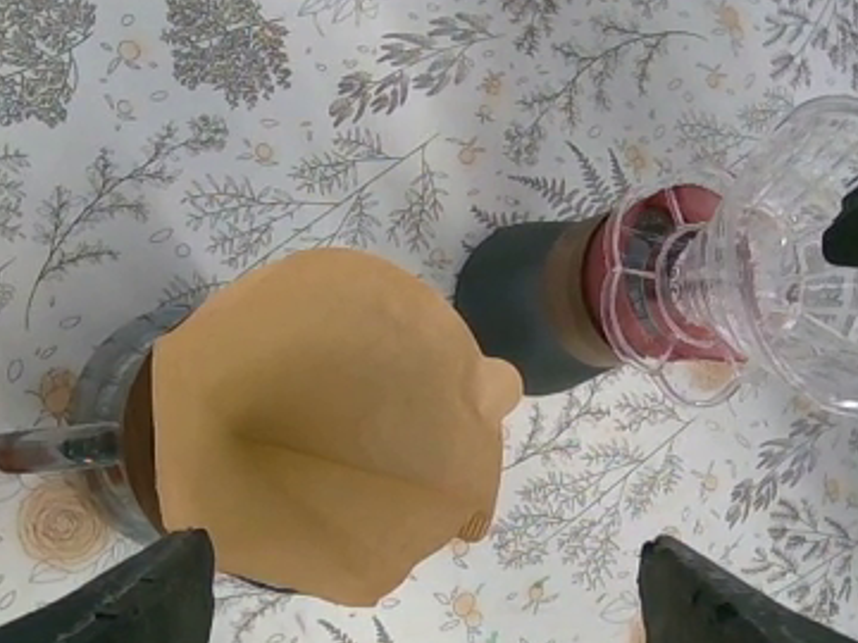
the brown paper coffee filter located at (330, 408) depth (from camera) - 12.4 inches
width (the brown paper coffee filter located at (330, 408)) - 4.2 inches
